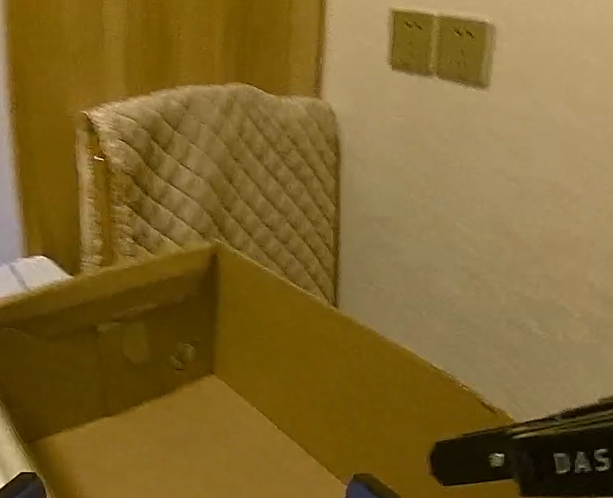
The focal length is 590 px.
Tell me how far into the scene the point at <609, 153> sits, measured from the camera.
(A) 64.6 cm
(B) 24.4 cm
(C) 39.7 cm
A
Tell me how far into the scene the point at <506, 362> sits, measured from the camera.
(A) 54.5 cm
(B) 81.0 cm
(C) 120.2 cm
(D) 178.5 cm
B
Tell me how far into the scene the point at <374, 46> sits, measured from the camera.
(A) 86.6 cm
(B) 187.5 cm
A
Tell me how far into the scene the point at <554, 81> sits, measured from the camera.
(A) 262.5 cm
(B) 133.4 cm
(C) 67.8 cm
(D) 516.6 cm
C
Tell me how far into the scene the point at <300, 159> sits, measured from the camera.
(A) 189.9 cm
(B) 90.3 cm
B
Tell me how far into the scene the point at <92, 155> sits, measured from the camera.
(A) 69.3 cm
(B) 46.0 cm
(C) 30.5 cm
A
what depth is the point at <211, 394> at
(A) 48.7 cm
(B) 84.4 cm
A
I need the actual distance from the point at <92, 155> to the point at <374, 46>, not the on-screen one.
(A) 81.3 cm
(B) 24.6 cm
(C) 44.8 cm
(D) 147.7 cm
C
